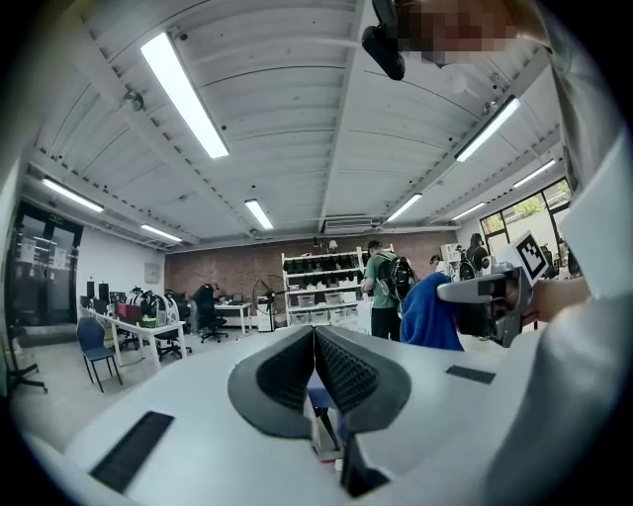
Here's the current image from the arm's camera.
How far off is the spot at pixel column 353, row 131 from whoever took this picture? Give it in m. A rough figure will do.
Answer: approx. 1.5 m
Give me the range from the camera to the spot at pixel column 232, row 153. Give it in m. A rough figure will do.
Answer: approx. 1.6 m
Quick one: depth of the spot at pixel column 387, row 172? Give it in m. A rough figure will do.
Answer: approx. 2.3 m
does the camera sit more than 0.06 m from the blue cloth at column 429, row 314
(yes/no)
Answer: yes
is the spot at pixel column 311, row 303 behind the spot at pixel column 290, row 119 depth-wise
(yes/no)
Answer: yes
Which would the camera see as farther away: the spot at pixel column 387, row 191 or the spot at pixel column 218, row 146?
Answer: the spot at pixel column 387, row 191
